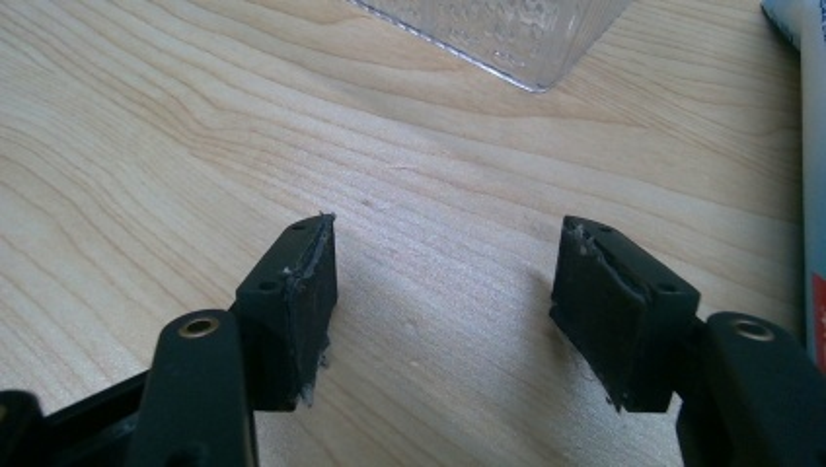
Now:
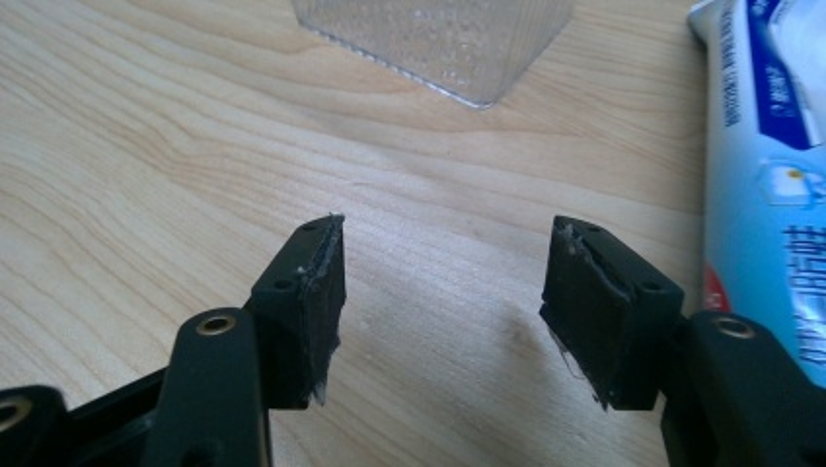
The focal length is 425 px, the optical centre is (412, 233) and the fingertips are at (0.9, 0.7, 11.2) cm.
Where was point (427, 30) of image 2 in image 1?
[481, 6]
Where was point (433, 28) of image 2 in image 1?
[488, 4]
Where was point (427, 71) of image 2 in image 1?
[477, 49]
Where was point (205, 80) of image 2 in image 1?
[232, 48]
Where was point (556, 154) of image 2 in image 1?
[621, 146]
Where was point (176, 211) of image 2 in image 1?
[197, 188]
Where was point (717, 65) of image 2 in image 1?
[818, 58]
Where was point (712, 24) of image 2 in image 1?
[806, 12]
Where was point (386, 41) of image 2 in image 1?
[433, 16]
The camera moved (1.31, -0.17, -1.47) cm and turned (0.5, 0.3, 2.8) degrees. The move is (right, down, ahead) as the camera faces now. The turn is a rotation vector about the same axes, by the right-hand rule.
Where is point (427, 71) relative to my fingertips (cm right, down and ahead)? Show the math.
In image 1: (477, 49)
Lens distortion: small
With the camera's turn undone = (477, 49) rotated by (-0.5, -0.3, -2.8) degrees = (466, 51)
Disparity in x = 466 - 427 = 39 px
Pixels from centre = 466 - 412 = 54 px
Depth = (focal length · move right - pixels from centre · move ahead) / disparity = (425 · 1.31 - 54 · (-1.47)) / 39 = (556.75 - (-79.38)) / 39 = 636.13 / 39 = 16.3 cm
Right of the camera = (x - centre x) · depth / focal length = (427 - 412) · 16.3 / 425 = 0.6 cm
Down from the camera = (y - centre y) · depth / focal length = (71 - 233) · 16.3 / 425 = -6.2 cm
From the fingertips = (right, down, depth) - fingertips = (0.6, -6.2, 16.3) - (0.9, 0.7, 11.2) = (-0.3, -6.9, 5.1) cm
Between the fingers? no
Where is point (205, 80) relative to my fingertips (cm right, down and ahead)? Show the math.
In image 1: (232, 48)
Lens distortion: small
With the camera's turn undone = (232, 48) rotated by (-0.5, -0.3, -2.8) degrees = (221, 61)
Disparity in y = 61 - 80 = -19 px
Pixels from centre = 61 - 233 = -172 px
Depth = (focal length · move down - pixels from centre · move ahead) / disparity = (425 · (-0.17) - (-172) · (-1.47)) / (-19) = (-72.25 - 252.84) / (-19) = -325.09 / (-19) = 17.1 cm
Right of the camera = (x - centre x) · depth / focal length = (205 - 412) · 17.1 / 425 = -8.3 cm
Down from the camera = (y - centre y) · depth / focal length = (80 - 233) · 17.1 / 425 = -6.2 cm
From the fingertips = (right, down, depth) - fingertips = (-8.3, -6.2, 17.1) - (0.9, 0.7, 11.2) = (-9.2, -6.9, 5.9) cm
Between the fingers? no
